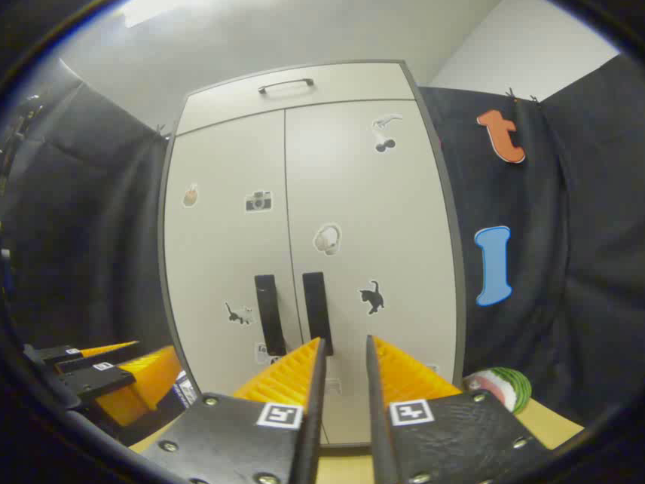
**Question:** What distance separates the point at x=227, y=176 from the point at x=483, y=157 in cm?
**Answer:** 84.9 cm

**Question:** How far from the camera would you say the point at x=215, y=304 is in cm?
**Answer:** 37.8 cm

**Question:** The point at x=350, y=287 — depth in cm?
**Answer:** 35.7 cm

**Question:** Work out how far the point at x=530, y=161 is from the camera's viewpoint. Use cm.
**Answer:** 62.9 cm

